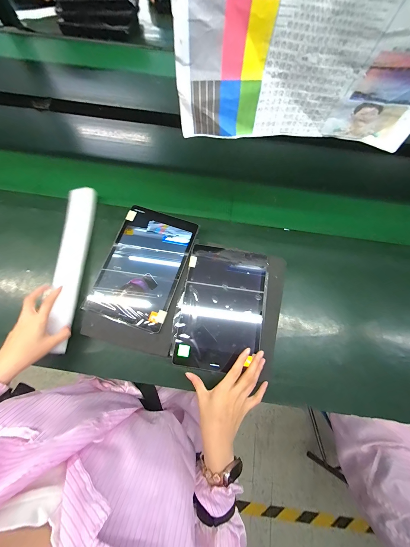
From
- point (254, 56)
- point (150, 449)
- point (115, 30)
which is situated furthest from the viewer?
point (115, 30)

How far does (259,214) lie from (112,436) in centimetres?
51.7

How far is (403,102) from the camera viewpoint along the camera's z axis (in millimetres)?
247

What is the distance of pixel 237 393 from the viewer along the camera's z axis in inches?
14.53

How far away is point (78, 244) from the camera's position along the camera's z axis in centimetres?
49.1

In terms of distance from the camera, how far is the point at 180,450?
0.956 feet

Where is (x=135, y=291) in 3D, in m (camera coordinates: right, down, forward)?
(-0.147, 0.037, 0.451)

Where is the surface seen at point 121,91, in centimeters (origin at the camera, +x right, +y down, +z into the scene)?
(-28.5, -61.8, 72.8)

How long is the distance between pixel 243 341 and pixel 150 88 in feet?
2.831

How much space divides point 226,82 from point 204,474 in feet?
1.692

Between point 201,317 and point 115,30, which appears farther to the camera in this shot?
point 115,30

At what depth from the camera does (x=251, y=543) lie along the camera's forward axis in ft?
2.878

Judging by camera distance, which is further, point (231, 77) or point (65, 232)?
point (65, 232)

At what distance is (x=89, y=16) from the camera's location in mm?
711

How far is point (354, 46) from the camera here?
0.681 ft

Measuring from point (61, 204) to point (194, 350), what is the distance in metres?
0.469

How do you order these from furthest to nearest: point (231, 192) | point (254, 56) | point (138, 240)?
point (231, 192)
point (138, 240)
point (254, 56)

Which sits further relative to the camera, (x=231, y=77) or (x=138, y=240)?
(x=138, y=240)

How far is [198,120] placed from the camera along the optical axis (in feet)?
0.905

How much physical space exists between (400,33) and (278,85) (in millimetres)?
107

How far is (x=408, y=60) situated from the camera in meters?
0.210

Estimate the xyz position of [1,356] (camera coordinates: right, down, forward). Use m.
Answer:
(-0.322, 0.132, 0.340)

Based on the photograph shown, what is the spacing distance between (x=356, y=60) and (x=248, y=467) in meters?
1.277
